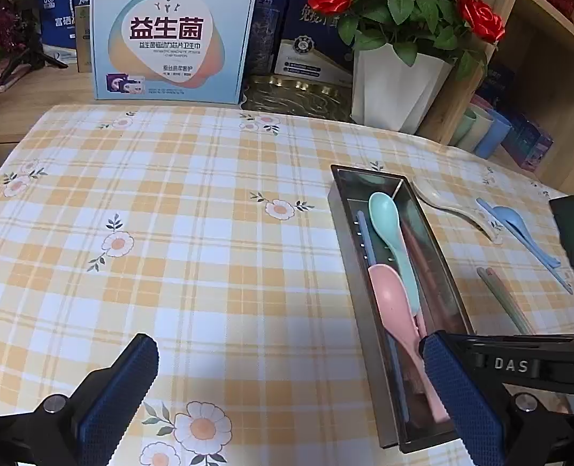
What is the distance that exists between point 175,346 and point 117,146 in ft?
0.910

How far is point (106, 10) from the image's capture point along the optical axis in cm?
37.9

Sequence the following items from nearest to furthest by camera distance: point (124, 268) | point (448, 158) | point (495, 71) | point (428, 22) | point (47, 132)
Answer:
1. point (124, 268)
2. point (428, 22)
3. point (47, 132)
4. point (448, 158)
5. point (495, 71)

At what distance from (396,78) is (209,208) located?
34.6 cm

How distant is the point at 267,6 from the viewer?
1.749 feet

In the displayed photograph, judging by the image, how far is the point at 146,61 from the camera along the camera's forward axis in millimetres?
464

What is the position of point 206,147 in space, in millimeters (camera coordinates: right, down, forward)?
(-101, -108, 398)

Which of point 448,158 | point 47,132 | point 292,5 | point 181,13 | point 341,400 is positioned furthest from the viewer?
point 292,5

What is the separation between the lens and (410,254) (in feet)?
1.107

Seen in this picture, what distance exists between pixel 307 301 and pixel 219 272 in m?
0.080

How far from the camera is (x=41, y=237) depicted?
0.844 feet

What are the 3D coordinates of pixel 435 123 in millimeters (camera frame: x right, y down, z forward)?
(268, -200, 529)

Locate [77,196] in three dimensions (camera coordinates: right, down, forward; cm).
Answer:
(-22.5, -4.0, 30.2)

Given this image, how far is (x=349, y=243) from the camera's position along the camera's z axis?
0.974ft

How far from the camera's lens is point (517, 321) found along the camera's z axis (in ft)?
0.990

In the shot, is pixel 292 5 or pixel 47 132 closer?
pixel 47 132

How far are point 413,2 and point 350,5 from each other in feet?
0.300

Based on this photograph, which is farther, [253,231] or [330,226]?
[330,226]

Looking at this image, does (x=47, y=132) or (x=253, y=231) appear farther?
(x=47, y=132)

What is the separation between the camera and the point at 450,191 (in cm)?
45.5

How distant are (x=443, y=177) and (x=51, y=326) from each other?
540 mm

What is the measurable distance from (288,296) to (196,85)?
419 mm

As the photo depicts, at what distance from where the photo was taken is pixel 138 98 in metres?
0.511
